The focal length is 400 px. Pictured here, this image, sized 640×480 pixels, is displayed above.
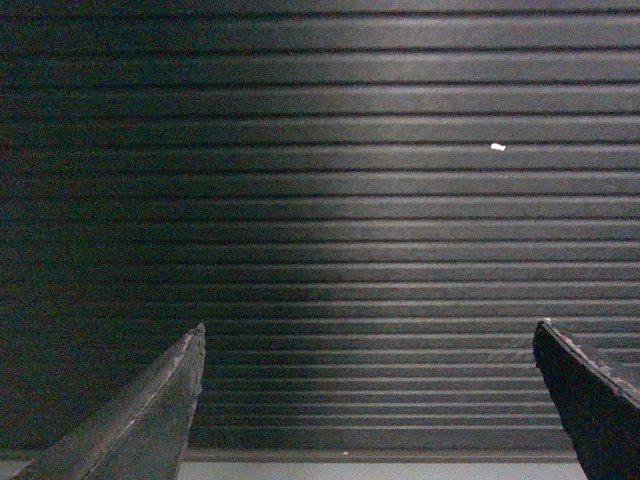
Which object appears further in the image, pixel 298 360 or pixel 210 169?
pixel 298 360

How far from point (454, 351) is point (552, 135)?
9.15 inches

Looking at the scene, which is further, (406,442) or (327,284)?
(406,442)

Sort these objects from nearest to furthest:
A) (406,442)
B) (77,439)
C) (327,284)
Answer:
1. (77,439)
2. (327,284)
3. (406,442)

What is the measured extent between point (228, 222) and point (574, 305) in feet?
1.105

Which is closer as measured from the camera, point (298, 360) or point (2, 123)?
point (2, 123)

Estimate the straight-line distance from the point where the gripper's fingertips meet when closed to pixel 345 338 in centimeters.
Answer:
32.5

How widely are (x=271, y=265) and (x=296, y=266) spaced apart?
0.076ft

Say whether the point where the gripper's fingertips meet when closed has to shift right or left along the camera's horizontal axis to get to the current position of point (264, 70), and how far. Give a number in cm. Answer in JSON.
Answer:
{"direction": "left", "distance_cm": 5.5}

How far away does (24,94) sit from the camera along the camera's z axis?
298 mm

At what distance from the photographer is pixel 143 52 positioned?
28.0 centimetres

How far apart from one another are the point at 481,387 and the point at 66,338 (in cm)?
45.1

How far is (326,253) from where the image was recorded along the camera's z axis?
1.199 feet

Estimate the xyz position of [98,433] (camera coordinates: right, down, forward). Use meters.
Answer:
(-0.039, 0.031, 0.067)

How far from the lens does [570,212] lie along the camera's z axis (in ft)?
1.142

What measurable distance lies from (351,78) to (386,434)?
1.371 feet

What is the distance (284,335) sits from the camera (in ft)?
1.362

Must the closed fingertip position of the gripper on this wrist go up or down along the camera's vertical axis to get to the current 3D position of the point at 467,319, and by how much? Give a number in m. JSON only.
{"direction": "down", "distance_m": 0.050}

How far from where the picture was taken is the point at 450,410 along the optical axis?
479 millimetres

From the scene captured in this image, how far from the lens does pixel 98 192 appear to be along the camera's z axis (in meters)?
0.334

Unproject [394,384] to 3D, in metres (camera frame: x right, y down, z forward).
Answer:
(0.074, 0.156, 0.456)

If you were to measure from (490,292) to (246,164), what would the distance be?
10.15 inches

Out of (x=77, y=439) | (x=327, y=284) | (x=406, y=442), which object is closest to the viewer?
(x=77, y=439)

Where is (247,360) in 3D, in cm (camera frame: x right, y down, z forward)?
(-8.8, 12.2, 43.3)

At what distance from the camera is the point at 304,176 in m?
0.329

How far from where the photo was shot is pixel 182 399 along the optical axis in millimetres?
86

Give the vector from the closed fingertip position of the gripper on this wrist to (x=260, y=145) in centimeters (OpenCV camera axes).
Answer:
(-6.3, -10.4, 21.7)
